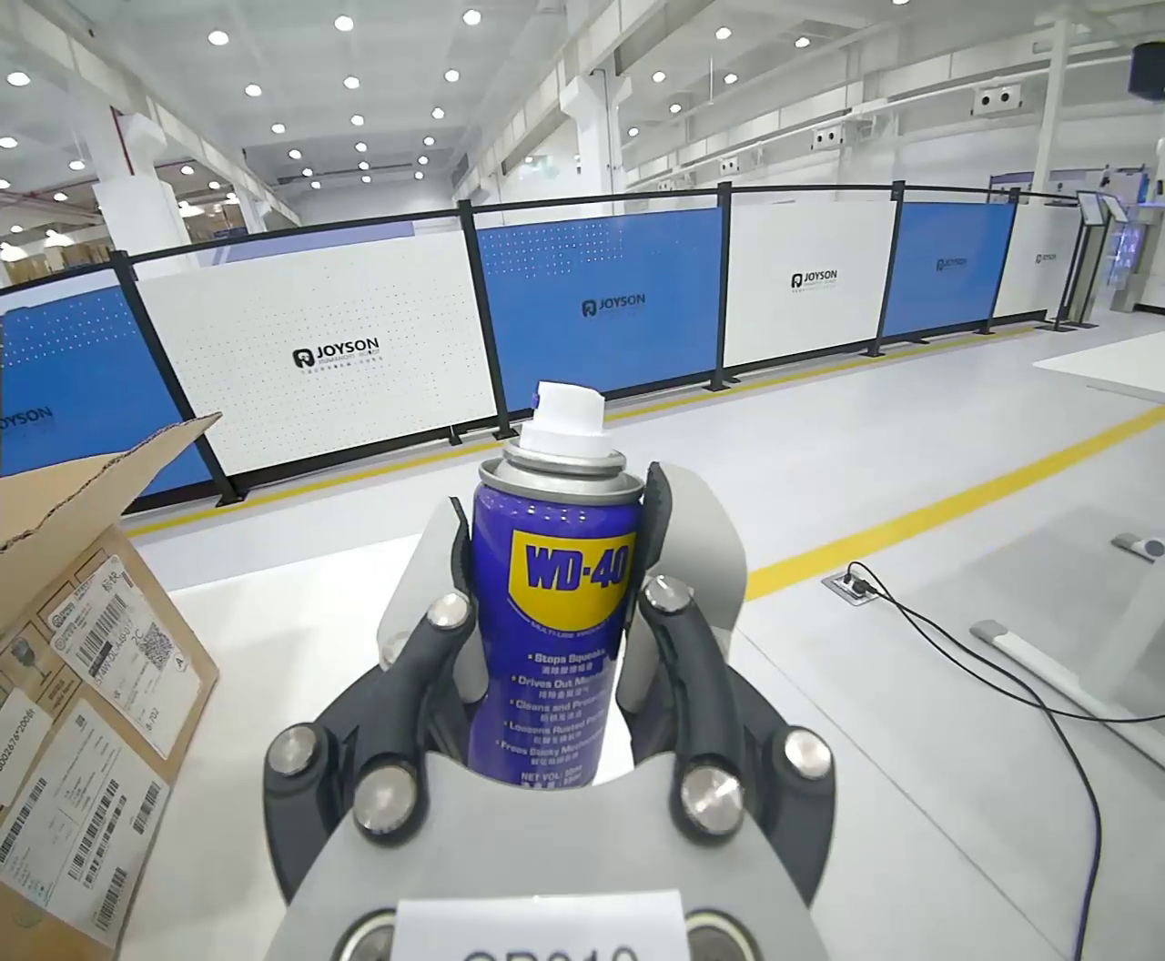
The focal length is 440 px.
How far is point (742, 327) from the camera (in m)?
2.760
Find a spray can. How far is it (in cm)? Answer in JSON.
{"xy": [556, 505], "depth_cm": 9.6}
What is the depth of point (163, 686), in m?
0.310
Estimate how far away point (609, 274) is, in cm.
238.7
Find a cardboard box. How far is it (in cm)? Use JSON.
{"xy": [106, 682], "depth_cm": 26.0}
